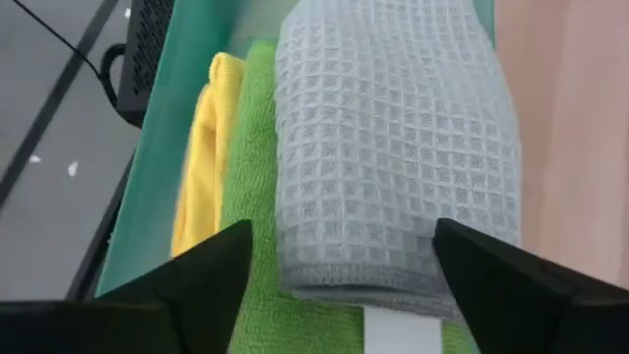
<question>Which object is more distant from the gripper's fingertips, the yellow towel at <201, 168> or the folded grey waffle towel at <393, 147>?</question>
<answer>the yellow towel</answer>
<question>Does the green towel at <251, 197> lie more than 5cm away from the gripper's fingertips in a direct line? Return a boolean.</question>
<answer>false</answer>
